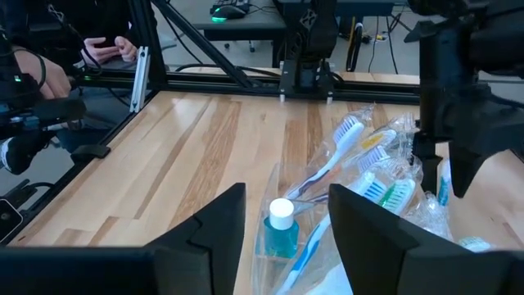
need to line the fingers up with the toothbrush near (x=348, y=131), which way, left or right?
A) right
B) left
A) right
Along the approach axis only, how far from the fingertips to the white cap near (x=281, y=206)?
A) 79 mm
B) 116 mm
B) 116 mm
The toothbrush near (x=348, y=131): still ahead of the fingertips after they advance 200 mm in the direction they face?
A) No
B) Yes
A) No
